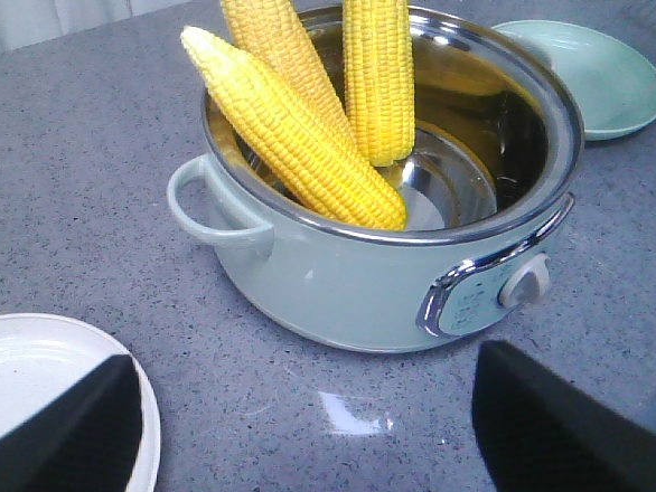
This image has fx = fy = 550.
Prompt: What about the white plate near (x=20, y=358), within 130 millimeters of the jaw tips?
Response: No.

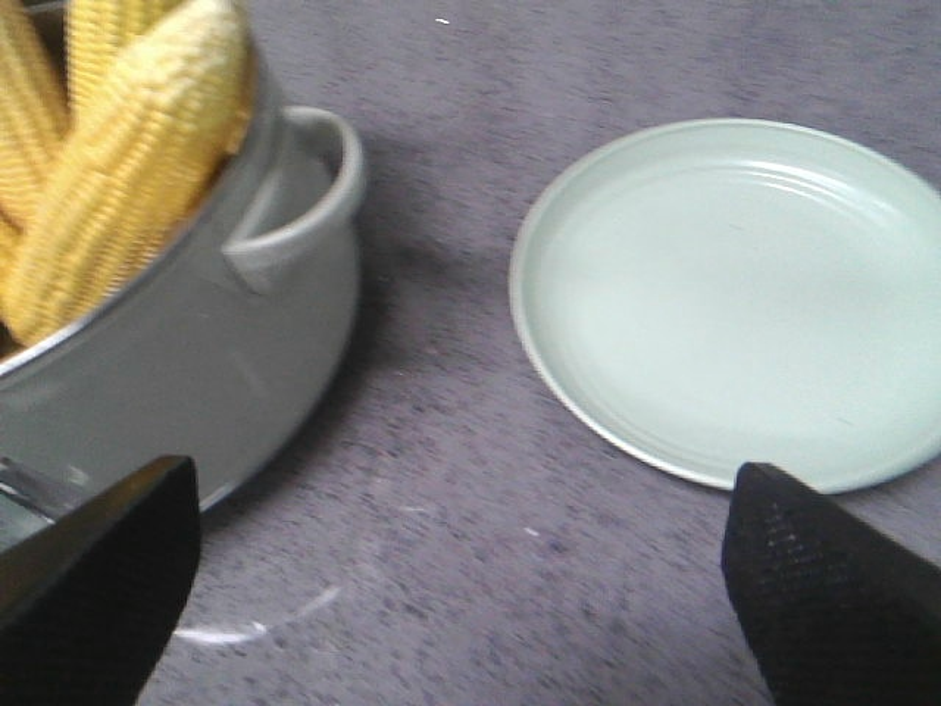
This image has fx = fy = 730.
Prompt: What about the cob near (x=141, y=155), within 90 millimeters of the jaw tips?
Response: No.

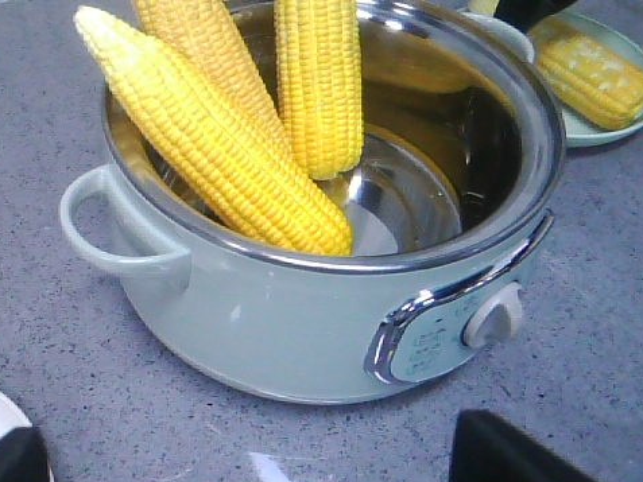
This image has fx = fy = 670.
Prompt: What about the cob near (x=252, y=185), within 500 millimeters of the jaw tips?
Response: Yes.

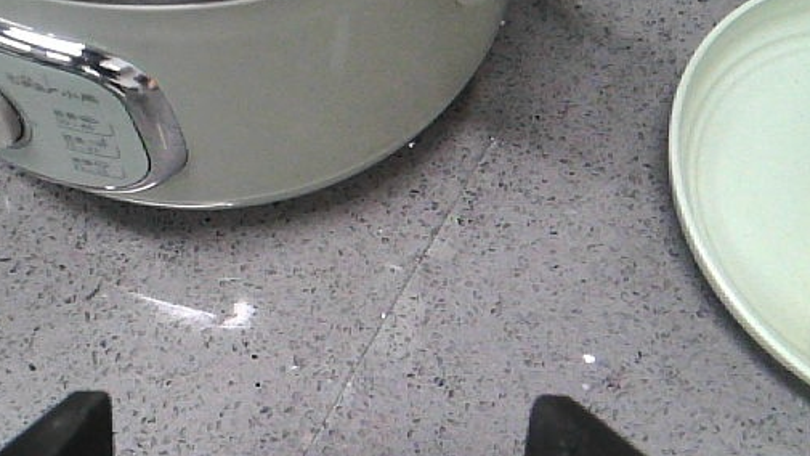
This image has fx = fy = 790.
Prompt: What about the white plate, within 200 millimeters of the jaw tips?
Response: No.

